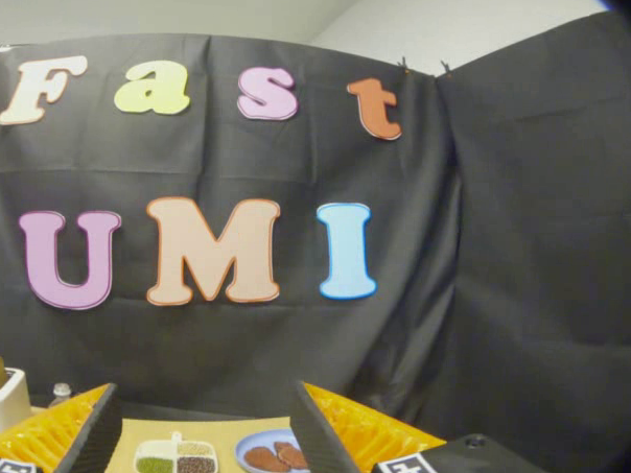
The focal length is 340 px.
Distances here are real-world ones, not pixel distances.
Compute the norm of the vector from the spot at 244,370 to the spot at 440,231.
Best guess: 735 mm.

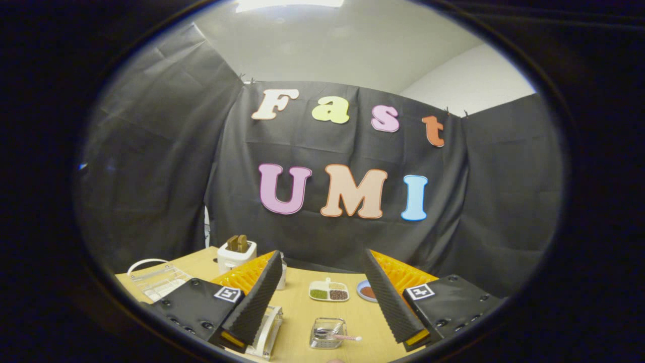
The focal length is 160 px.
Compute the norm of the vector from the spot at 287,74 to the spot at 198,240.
Best guess: 2264 mm.

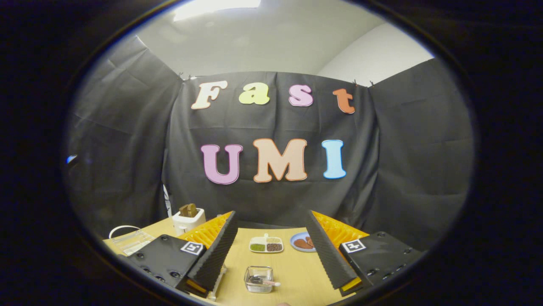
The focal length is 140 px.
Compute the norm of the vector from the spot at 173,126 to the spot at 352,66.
Best guess: 1956 mm.

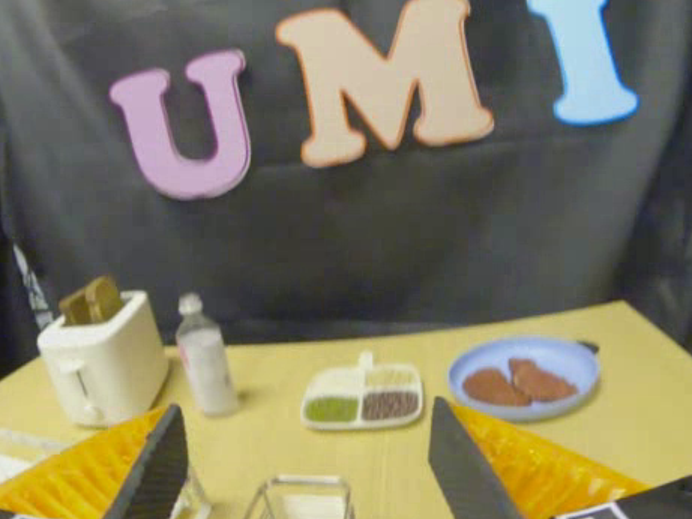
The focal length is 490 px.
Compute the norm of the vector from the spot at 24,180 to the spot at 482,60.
Best guess: 981 mm.

